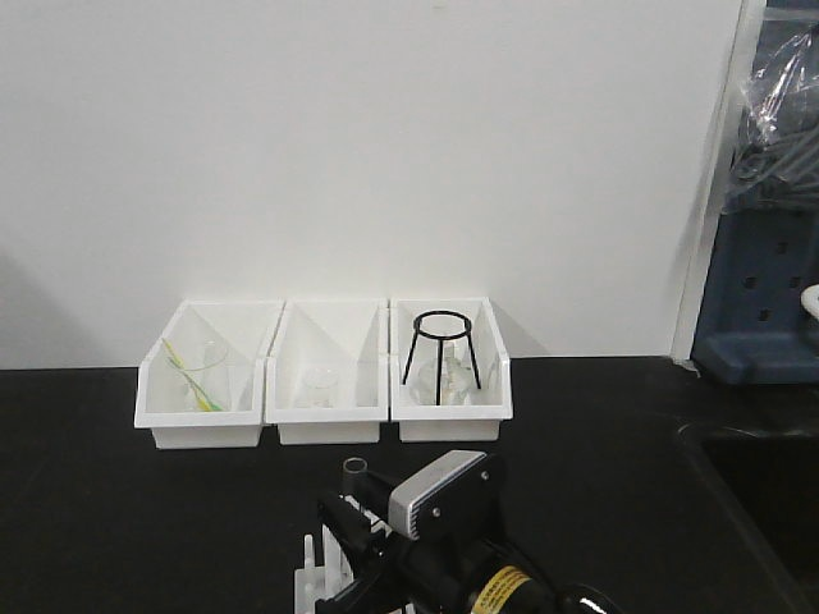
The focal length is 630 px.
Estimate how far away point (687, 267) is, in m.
0.982
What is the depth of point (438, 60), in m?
0.841
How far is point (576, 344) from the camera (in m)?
1.026
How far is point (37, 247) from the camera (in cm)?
92.2
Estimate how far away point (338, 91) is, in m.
0.853
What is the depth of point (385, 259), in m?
0.956
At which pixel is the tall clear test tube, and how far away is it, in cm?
(356, 476), 47.2 cm
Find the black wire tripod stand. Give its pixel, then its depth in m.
(466, 333), 0.988 m
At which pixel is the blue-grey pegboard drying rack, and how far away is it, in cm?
(753, 329), 99.6 cm
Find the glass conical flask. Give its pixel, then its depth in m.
(456, 385), 0.910 m
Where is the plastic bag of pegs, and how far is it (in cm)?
(776, 149), 82.1 cm
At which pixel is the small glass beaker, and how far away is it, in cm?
(321, 384), 94.2 cm
